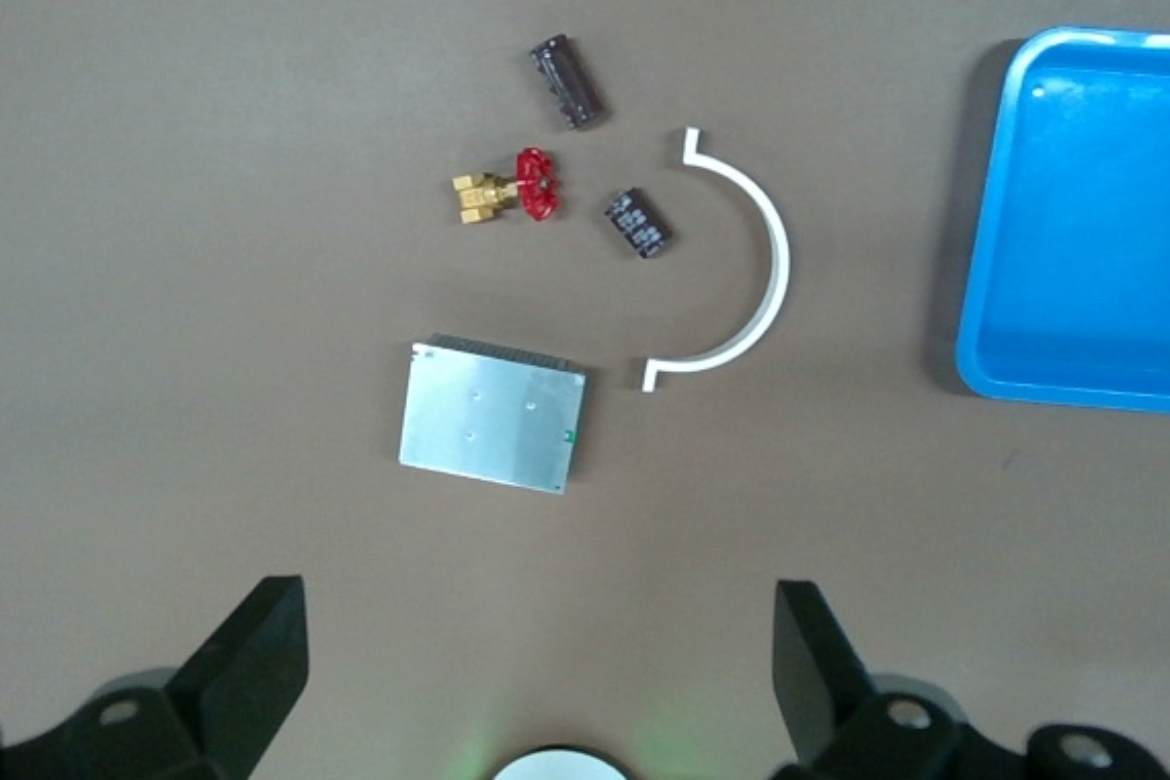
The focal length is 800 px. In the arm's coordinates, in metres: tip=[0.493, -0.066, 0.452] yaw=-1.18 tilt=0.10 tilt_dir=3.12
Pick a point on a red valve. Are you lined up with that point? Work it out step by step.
Red valve: at (534, 171)
Spot straight below the gripper: (600, 294)
Error right in the image ≈ -0.044 m
Error up in the image ≈ 0.094 m
Image right, in the arm's axes = (cos(yaw), sin(yaw)) = (cos(-1.18), sin(-1.18)) = (0.381, -0.925)
Image up, in the arm's axes = (-sin(yaw), cos(yaw)) = (0.925, 0.381)
Move = error right × image right + error up × image up = -0.044 × (0.381, -0.925) + 0.094 × (0.925, 0.381) = (0.070, 0.077) m
Goal = tip + move = (0.493, -0.066) + (0.070, 0.077) = (0.563, 0.011) m
Distance to move = √(0.070² + 0.077²) = 0.104 m
Lined up (within 0.02 m)? 0.104 ≥ 0.02, so no
